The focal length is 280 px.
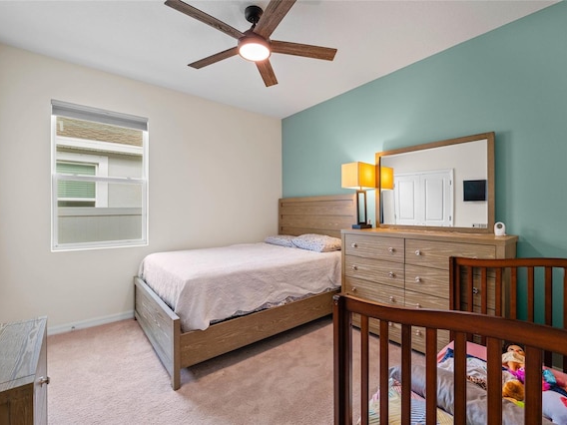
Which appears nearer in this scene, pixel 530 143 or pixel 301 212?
pixel 530 143

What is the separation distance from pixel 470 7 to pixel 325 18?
1031 mm

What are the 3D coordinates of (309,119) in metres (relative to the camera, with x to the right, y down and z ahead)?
(0.38, -1.32, 3.99)

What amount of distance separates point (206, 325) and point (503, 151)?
2.64 m

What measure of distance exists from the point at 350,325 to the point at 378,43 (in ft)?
8.06

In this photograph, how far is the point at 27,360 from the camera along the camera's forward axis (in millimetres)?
938

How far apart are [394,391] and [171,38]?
9.45 feet

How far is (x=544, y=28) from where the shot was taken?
6.48 feet

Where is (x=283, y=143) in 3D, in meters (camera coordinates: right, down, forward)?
(0.02, -1.10, 4.51)

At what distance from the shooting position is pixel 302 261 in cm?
270

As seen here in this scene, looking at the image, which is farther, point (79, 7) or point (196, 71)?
point (196, 71)

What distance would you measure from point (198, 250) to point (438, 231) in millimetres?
2548

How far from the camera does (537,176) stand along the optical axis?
6.66 feet

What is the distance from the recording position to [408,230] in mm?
2728

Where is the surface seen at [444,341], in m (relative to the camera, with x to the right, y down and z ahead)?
(1.23, 0.99, 2.11)

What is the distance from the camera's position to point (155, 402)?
5.86 feet

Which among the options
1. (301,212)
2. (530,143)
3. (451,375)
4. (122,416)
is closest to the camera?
(451,375)

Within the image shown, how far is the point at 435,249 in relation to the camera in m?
2.12

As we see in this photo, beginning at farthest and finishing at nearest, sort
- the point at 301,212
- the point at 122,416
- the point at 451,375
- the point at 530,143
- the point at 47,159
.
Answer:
the point at 301,212 → the point at 47,159 → the point at 530,143 → the point at 122,416 → the point at 451,375

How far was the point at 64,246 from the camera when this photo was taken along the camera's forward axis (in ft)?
9.73

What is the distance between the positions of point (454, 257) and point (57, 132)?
3666 millimetres

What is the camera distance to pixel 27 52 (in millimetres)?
2682

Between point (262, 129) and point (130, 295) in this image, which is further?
point (262, 129)
